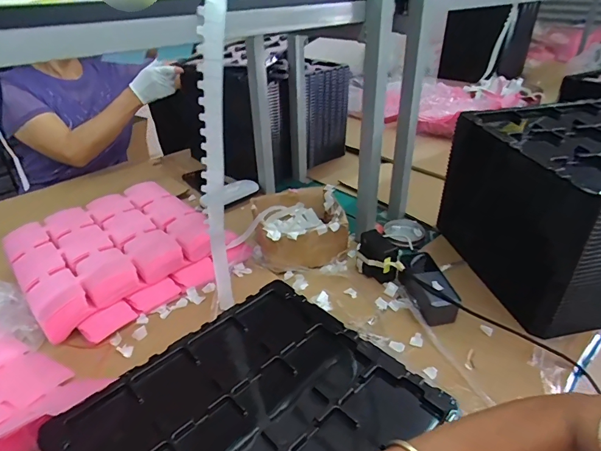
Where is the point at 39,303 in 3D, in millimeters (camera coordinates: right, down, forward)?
(-405, 121, 631)

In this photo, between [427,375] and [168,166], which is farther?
[168,166]

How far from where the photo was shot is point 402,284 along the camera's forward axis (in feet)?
2.381

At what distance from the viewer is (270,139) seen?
104.4 cm

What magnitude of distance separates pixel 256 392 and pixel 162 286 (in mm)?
287

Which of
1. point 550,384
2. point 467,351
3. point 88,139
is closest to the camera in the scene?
point 550,384

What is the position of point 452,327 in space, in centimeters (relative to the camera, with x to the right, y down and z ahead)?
(24.5, 16.5, 65.6)

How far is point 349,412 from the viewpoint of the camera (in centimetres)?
47.9

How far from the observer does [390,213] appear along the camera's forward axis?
3.233 ft

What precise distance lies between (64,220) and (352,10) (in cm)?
66.9

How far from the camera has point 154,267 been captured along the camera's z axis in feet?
2.280

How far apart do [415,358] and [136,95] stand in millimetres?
1002

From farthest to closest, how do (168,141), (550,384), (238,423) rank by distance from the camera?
1. (168,141)
2. (550,384)
3. (238,423)

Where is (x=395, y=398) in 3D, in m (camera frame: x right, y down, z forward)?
(0.118, 0.214, 0.505)

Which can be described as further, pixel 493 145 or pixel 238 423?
pixel 493 145

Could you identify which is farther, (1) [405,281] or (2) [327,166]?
(2) [327,166]

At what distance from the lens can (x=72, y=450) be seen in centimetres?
44.7

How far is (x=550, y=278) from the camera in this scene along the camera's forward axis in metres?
0.706

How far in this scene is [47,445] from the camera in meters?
0.453

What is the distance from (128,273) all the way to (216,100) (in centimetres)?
33.7

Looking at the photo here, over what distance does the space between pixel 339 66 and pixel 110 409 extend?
1.018 metres

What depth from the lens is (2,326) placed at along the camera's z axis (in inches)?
25.17

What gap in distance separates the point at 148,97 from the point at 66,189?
1.103 ft
